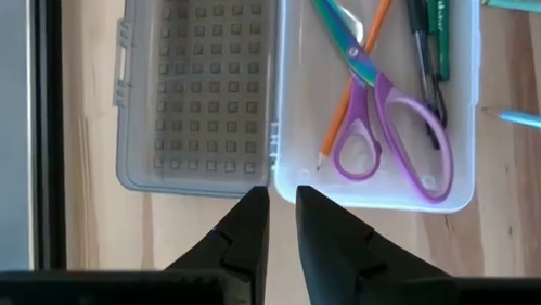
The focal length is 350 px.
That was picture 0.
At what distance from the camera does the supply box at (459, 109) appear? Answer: Approximately 26.4 cm.
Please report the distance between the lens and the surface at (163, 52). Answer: Approximately 32.2 cm.
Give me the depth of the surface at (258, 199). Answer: Approximately 9.4 cm.
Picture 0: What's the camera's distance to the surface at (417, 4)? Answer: Approximately 27.1 cm.
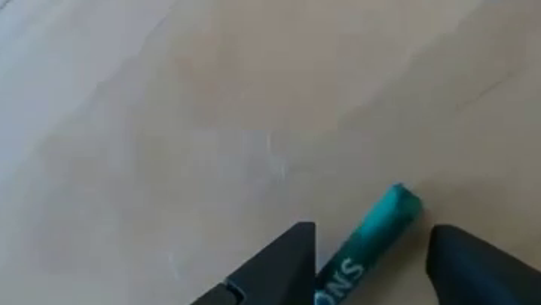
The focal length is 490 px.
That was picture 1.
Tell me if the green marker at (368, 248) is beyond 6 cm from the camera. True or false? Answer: True.
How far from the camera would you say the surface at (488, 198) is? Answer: Approximately 9.2 cm.
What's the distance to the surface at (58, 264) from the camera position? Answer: Approximately 12.0 cm.
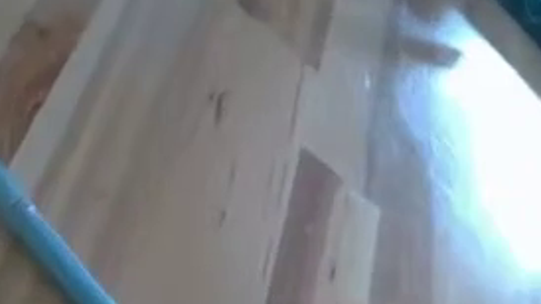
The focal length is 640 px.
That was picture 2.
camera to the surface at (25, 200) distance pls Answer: Approximately 15.0 cm.
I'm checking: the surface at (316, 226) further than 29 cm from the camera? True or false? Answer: False.
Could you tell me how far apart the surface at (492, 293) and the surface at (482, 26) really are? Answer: Approximately 19.0 cm.
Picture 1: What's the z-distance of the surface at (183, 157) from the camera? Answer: Approximately 10.8 cm.
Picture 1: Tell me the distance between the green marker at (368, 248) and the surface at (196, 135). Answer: Approximately 4.3 cm.
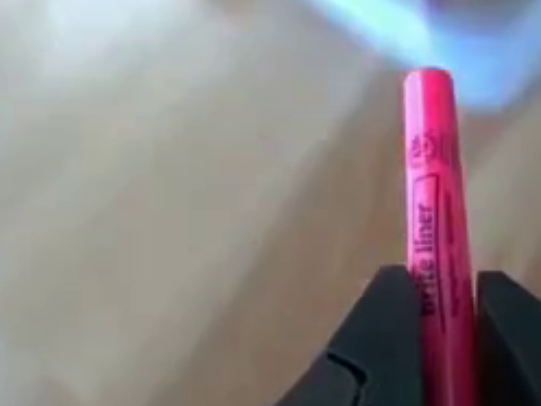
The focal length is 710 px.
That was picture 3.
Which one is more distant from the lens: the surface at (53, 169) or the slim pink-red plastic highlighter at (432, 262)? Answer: The surface at (53, 169).
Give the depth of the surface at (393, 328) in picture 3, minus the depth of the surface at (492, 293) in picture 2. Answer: -21.4 cm.
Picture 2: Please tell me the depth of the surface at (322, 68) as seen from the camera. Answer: Approximately 27.4 cm.
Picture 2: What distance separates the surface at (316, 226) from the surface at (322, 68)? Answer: Approximately 7.5 cm.
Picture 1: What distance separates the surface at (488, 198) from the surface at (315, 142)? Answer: Approximately 3.7 cm.
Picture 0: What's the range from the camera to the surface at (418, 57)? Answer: Approximately 27.3 cm.
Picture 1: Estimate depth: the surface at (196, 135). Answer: Approximately 10.6 cm.
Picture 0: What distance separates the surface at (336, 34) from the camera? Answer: Approximately 28.2 cm.
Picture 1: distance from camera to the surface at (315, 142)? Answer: Approximately 10.0 cm.
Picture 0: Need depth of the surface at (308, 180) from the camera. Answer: Approximately 28.9 cm.
